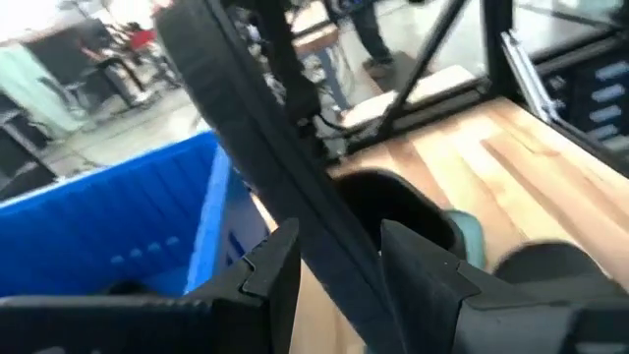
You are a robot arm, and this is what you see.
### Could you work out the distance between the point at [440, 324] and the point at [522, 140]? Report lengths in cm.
50.0

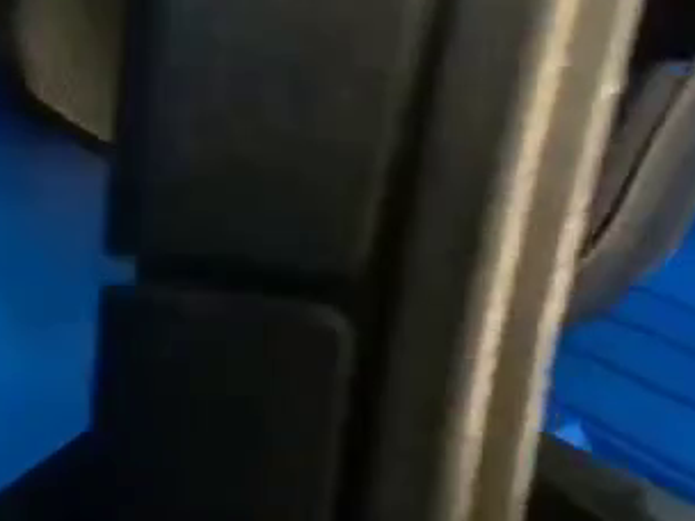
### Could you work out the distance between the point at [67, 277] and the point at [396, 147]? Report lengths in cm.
14.2

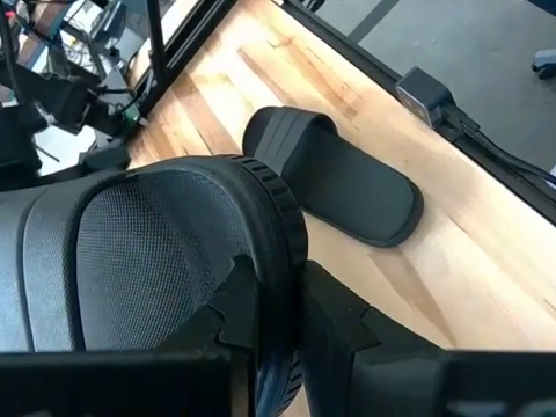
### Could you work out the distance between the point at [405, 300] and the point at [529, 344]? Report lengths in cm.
9.8

